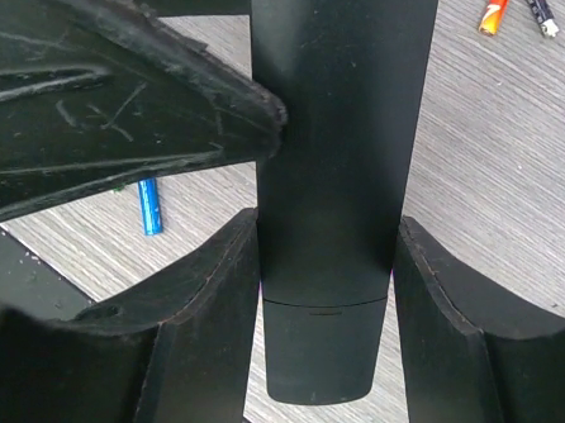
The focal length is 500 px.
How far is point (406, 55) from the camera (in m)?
0.104
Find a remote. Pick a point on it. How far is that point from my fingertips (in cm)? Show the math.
Where the fingertips would meet: pixel (327, 224), depth: about 14.9 cm
Remote: pixel (335, 75), depth: about 10.4 cm
Ahead = object depth - fingertip depth = 10.4 - 14.9 = -4.5 cm
Right of the fingertips: about 0.3 cm
Down from the fingertips: about -3.7 cm
Distance = sqrt(ahead^2 + right^2 + down^2) = sqrt((-4.5)^2 + 0.3^2 + (-3.7)^2) = 5.8 cm
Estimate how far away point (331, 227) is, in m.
0.127
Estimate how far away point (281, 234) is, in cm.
12.9
